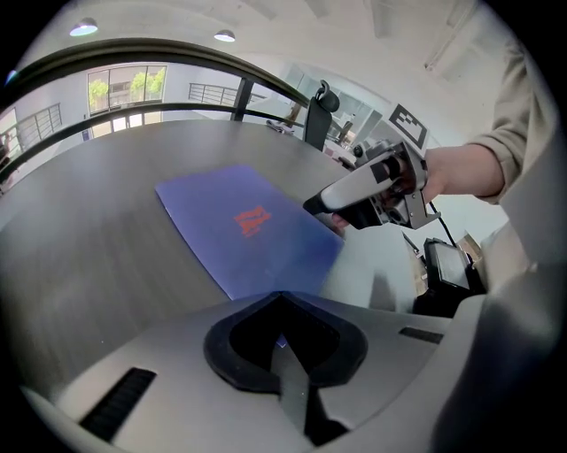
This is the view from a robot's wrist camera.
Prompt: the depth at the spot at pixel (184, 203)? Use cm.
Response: 12.9 cm.

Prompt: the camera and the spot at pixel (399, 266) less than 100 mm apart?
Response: No.

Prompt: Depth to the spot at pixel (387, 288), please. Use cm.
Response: 17.3 cm.

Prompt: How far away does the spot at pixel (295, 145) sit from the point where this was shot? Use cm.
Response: 49.7 cm.

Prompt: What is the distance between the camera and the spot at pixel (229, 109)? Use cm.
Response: 48.8 cm.

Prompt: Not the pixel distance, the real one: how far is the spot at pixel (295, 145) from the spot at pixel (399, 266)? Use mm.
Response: 538 mm.

